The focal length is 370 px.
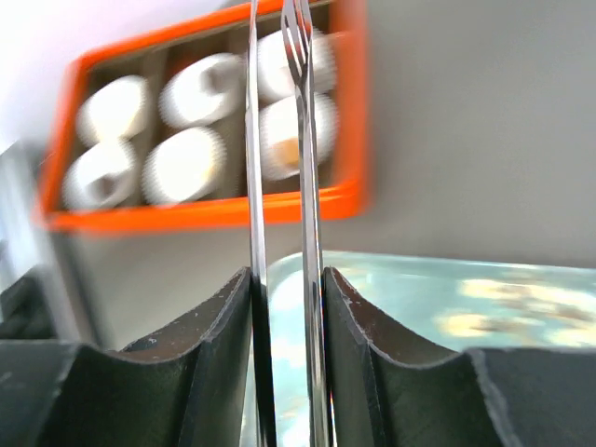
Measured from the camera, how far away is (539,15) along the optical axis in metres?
0.30

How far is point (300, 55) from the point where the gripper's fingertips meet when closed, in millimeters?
106

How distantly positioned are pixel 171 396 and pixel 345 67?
29.2 cm

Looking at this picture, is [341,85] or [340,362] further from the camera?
[341,85]

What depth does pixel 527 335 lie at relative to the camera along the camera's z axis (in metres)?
0.24

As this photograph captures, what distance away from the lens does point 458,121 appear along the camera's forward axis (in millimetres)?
303

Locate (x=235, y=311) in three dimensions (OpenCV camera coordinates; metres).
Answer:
(-0.017, 0.023, 0.099)

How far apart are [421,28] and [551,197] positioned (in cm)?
19.5

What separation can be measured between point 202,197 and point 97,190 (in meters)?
0.14

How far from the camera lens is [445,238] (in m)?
0.28

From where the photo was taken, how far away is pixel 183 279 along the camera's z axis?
0.35 metres

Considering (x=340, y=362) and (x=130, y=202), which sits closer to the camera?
(x=340, y=362)

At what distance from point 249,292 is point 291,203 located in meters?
0.17

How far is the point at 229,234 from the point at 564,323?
0.27m

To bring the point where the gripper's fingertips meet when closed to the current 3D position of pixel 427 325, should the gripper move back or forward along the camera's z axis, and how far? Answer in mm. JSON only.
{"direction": "forward", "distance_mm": 117}

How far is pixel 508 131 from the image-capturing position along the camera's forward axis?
0.29m

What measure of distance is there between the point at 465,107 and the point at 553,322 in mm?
179

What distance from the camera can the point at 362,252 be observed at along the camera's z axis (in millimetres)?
298

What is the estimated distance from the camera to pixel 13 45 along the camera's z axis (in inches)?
16.72

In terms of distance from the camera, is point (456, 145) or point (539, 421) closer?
point (539, 421)

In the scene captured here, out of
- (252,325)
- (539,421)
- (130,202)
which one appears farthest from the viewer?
(130,202)

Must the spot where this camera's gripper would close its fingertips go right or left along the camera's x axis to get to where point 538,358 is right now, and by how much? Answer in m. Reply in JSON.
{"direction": "right", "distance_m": 0.026}

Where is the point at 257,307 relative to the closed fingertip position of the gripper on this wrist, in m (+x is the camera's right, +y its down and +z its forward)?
(-0.010, 0.007, -0.025)

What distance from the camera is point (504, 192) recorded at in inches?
10.84

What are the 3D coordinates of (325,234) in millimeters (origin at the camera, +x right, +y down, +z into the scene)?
(24, 7, 315)

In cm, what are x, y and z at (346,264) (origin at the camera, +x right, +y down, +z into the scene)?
(4.0, 3.0, 29.5)

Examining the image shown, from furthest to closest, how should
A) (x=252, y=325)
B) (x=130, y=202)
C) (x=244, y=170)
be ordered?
(x=130, y=202)
(x=244, y=170)
(x=252, y=325)
